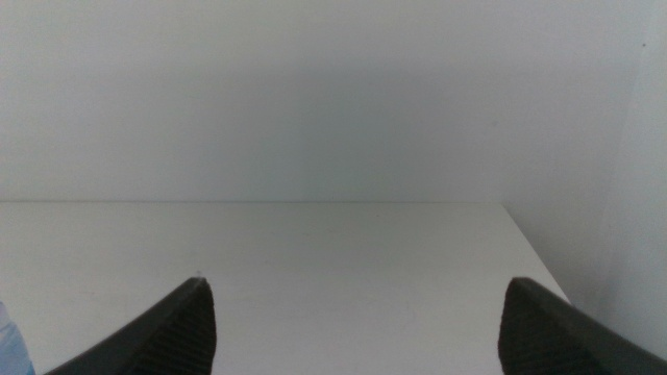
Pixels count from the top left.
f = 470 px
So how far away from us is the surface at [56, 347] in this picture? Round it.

16 inches

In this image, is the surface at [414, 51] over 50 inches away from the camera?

no

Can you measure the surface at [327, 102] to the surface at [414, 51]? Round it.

5 inches

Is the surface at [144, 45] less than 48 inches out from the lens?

yes

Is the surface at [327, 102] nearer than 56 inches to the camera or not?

yes

